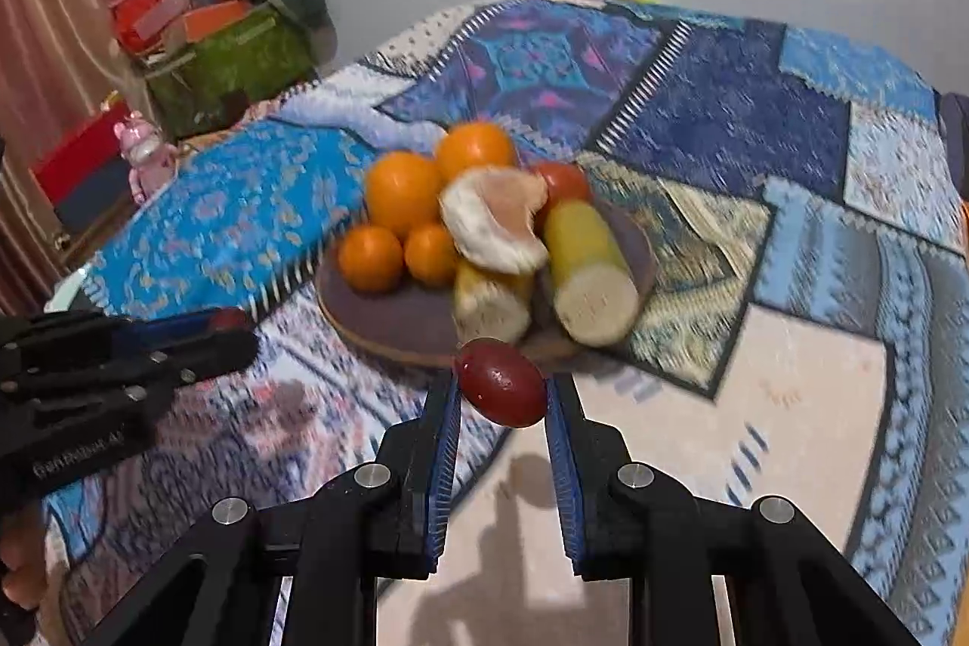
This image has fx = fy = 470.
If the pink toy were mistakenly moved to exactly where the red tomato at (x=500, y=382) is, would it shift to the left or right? Right
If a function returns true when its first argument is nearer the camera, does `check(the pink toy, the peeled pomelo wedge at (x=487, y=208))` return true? No
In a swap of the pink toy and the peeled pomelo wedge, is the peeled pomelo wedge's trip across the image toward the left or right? Left
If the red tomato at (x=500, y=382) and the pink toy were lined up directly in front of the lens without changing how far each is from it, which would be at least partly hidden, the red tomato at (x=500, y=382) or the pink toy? The pink toy
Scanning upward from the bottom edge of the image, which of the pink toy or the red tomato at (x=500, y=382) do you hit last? The pink toy
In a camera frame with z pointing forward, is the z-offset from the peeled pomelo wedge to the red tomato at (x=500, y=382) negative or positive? Negative
